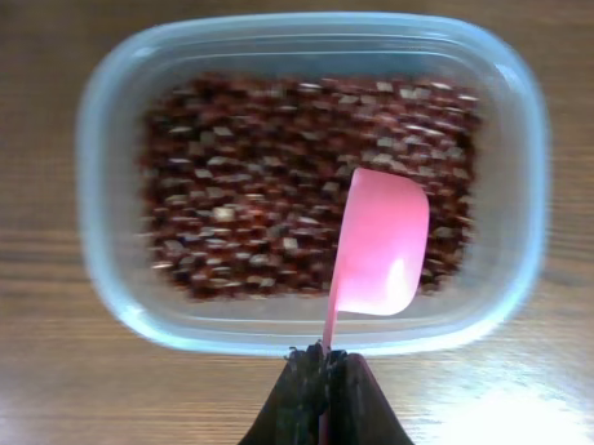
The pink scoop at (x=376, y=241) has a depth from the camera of 11.1 centimeters.
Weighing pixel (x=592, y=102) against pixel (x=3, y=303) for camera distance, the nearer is pixel (x=592, y=102).
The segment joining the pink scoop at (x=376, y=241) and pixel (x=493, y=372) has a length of 15.2 centimeters.
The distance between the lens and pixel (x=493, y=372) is 21.3 centimeters.
